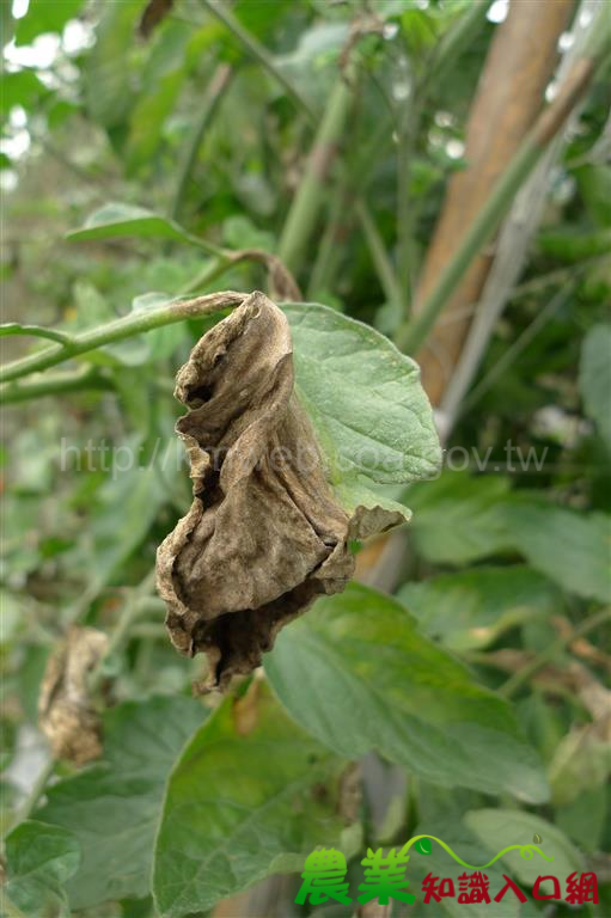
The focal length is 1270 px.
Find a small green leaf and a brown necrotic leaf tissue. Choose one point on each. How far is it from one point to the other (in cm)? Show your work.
Small green leaf: pixel (398, 696), depth ≈ 25.6 cm
Brown necrotic leaf tissue: pixel (246, 497), depth ≈ 19.5 cm
Difference across the image ≈ 5.0 cm
Depth difference = 25.6 - 19.5 = 6.1 cm
Distance = sqrt(difference across the image^2 + depth difference^2) = sqrt(5.0^2 + 6.1^2) = 7.9 cm
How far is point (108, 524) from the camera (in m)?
0.359
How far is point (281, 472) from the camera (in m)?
0.197
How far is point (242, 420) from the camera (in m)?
0.197
